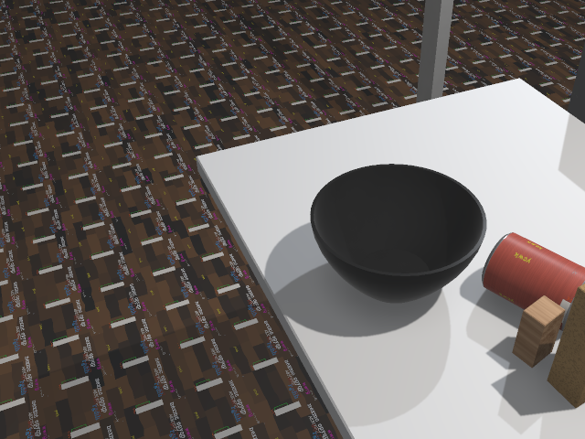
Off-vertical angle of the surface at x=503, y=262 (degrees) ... 43
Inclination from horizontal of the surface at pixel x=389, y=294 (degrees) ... 62
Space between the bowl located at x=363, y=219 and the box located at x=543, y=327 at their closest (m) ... 0.076
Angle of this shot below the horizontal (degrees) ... 40
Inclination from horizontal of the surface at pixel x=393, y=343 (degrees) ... 0
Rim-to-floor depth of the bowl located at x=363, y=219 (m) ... 0.094
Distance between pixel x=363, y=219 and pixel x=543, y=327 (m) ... 0.271
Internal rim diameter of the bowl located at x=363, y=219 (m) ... 0.192
